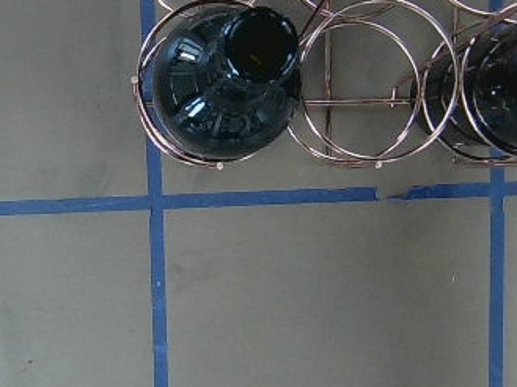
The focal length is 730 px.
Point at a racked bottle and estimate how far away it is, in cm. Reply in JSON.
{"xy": [227, 76], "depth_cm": 25.3}
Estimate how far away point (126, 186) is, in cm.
50.3
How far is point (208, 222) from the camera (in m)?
0.51
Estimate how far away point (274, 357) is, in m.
0.52
